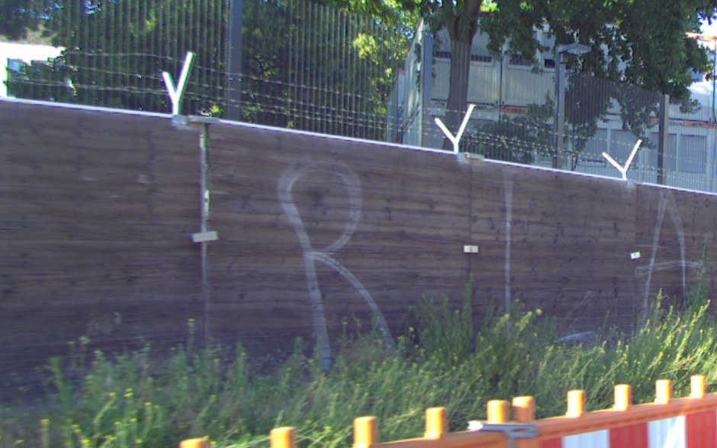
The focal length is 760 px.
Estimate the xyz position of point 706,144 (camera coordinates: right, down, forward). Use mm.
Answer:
(11514, -2596, 23859)

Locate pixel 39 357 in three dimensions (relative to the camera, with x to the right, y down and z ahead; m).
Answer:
(-2.06, 0.86, 5.44)

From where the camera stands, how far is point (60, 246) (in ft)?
18.1

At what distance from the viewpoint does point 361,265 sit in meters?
6.59

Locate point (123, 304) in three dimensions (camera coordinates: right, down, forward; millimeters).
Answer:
(-1599, 548, 5668)

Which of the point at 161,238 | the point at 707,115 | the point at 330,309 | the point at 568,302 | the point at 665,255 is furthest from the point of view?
the point at 707,115

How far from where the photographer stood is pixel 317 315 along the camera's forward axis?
20.9 ft

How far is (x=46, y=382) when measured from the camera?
5423 millimetres

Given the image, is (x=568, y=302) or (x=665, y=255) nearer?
(x=568, y=302)

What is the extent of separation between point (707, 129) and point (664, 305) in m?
17.5

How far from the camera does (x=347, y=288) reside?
6.56 metres

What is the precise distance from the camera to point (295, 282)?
6.30 metres

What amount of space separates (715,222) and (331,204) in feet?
18.2

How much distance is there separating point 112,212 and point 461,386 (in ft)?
10.1

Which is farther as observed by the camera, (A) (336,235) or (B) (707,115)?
(B) (707,115)

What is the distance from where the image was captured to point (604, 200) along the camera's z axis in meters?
8.22

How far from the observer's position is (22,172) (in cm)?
544

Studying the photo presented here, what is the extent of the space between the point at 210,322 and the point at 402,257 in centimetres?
175

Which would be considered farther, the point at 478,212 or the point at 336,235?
the point at 478,212

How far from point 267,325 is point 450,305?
1.79 m

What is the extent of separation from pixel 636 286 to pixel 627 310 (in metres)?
0.32

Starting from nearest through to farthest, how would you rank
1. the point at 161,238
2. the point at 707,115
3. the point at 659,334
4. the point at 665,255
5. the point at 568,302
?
1. the point at 161,238
2. the point at 659,334
3. the point at 568,302
4. the point at 665,255
5. the point at 707,115

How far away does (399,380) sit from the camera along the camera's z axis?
5.56 meters
